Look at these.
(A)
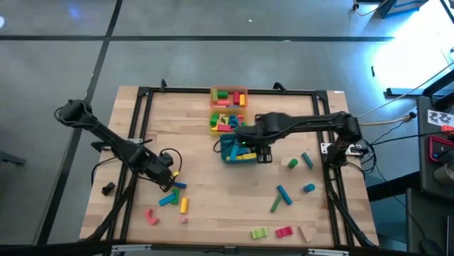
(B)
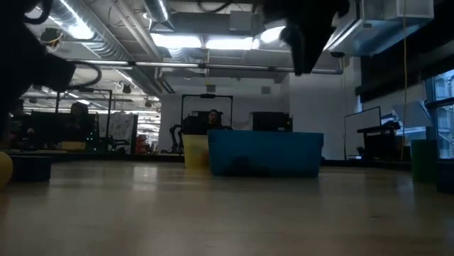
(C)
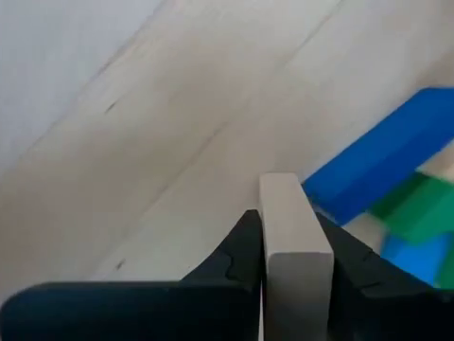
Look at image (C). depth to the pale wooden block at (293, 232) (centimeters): 7.6
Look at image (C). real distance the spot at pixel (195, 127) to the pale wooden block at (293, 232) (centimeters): 6.5
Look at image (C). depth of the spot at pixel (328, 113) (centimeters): 13.1
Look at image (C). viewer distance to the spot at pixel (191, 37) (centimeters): 11.6
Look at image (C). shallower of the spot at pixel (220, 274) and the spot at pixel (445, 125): spot at pixel (220, 274)
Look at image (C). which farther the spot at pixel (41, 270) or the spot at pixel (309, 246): spot at pixel (41, 270)
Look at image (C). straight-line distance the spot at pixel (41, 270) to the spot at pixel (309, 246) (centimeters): 11.6
